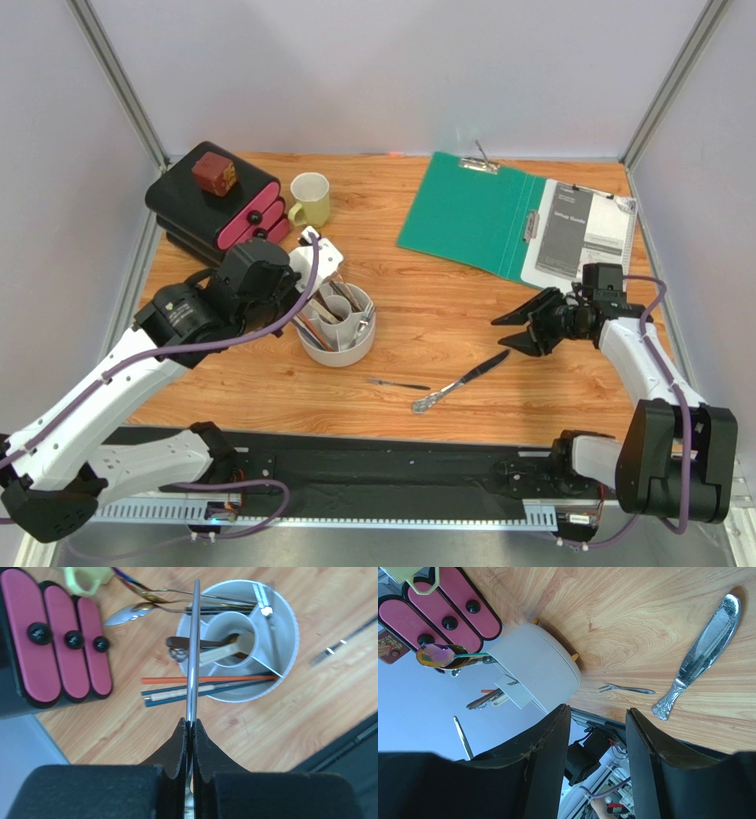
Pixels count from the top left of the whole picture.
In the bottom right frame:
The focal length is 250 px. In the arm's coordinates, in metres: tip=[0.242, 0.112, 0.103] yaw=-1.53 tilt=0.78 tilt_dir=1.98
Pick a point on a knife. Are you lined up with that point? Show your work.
Knife: pixel (705, 653)
Where the gripper would land if lowered straight down: (684, 615)
Offset right in the image ≈ 0.027 m
Offset up in the image ≈ -0.017 m
Image right, in the arm's axes = (cos(yaw), sin(yaw)) = (cos(-1.53), sin(-1.53)) = (0.041, -0.999)
Image up, in the arm's axes = (-sin(yaw), cos(yaw)) = (0.999, 0.041)
Move = offset right × image right + offset up × image up = 0.027 × (0.041, -0.999) + (-0.017) × (0.999, 0.041) = (-0.016, -0.028) m
Goal = tip + move = (0.242, 0.112) + (-0.016, -0.028) = (0.226, 0.084) m
Length of the move = √((-0.016)² + (-0.028)²) = 0.032 m
Lined up (within 0.02 m)? 0.032 ≥ 0.02, so no
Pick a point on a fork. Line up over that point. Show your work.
Fork: pixel (626, 690)
Where the gripper would land if lowered straight down: (684, 615)
Offset right in the image ≈ -0.032 m
Offset up in the image ≈ -0.195 m
Image right, in the arm's axes = (cos(yaw), sin(yaw)) = (cos(-1.53), sin(-1.53)) = (0.041, -0.999)
Image up, in the arm's axes = (-sin(yaw), cos(yaw)) = (0.999, 0.041)
Move = offset right × image right + offset up × image up = -0.032 × (0.041, -0.999) + (-0.195) × (0.999, 0.041) = (-0.196, 0.024) m
Goal = tip + move = (0.242, 0.112) + (-0.196, 0.024) = (0.046, 0.136) m
Length of the move = √((-0.196)² + 0.024²) = 0.197 m
Lined up before moving (within 0.02 m)? 0.197 ≥ 0.02, so no
